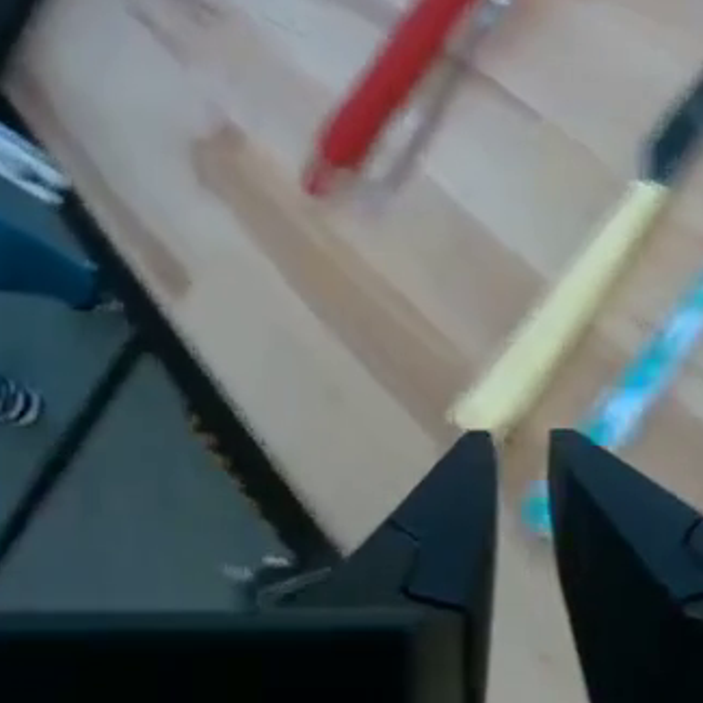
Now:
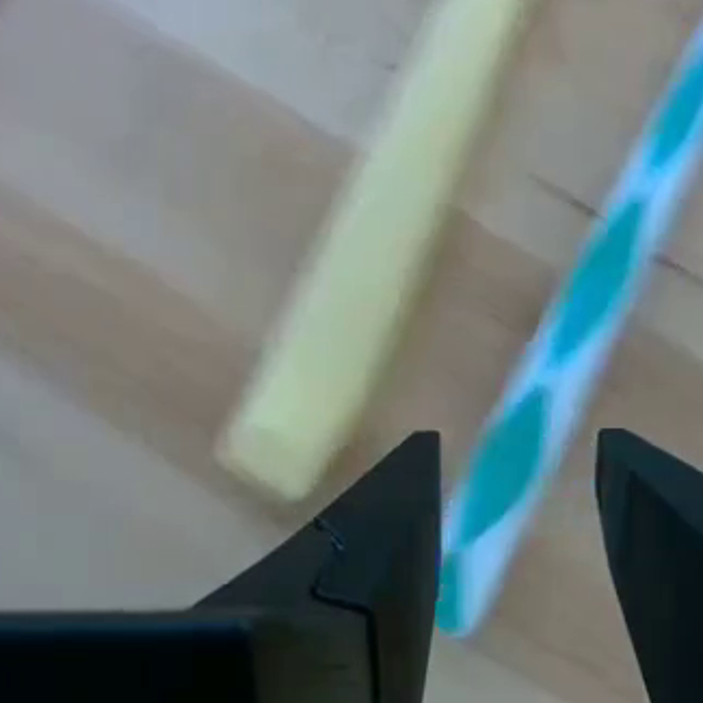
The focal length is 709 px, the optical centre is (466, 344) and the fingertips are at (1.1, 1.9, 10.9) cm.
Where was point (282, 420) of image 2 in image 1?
[483, 403]
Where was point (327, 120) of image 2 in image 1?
[541, 268]
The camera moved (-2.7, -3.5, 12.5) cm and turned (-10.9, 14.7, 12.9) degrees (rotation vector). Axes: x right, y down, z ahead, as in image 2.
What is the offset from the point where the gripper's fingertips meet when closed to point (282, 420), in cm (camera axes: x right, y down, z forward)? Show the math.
Same point in image 1: (483, 403)
Lens distortion: small
With the camera's turn undone = (483, 403) rotated by (10.9, -14.7, -12.9) degrees = (297, 283)
Parallax in y = 283 - 420 = -137 px
Pixels from centre = 283 - 344 = -61 px
Depth = (focal length * move down - pixels from centre * move ahead) / parallax = (709 * (-3.5) - (-61) * 12.5) / (-137) = (-2481.5 - (-762.5)) / (-137) = -1719 / (-137) = 12.5 cm
Right of the camera = (x - centre x) * depth / focal length = (282 - 466) * 12.5 / 709 = -3.2 cm
Down from the camera = (y - centre y) * depth / focal length = (420 - 344) * 12.5 / 709 = 1.3 cm
Offset = (right, down, depth) - fingertips = (-3.2, 1.3, 12.5) - (1.1, 1.9, 10.9) = (-4.3, -0.6, 1.6) cm
Would closing now pinch that exact spot? no
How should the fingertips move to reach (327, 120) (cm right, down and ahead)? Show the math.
Same point in image 1: (541, 268)
Lens distortion: small, but the shift is too small to rely on once the turn is undone
Depth: about 13.0 cm
Right of the camera = (x - centre x) * depth / focal length = (327 - 466) * 13.0 / 709 = -2.5 cm
Down from the camera = (y - centre y) * depth / focal length = (120 - 344) * 13.0 / 709 = -4.1 cm
Offset = (right, down, depth) - fingertips = (-2.5, -4.1, 13.0) - (1.1, 1.9, 10.9) = (-3.6, -6.0, 2.1) cm
Would closing now pinch that exact spot? no
